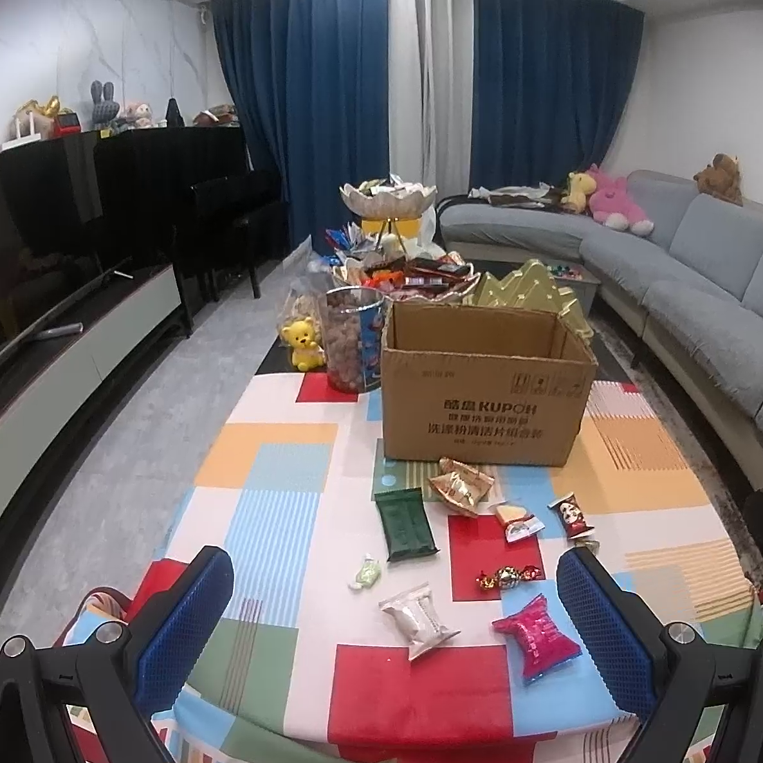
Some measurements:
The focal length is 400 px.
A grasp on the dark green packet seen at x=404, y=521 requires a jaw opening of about 4.6 cm.
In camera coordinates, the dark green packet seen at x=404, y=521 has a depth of 41.2 cm.
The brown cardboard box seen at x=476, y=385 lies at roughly 40.5 cm from the camera.
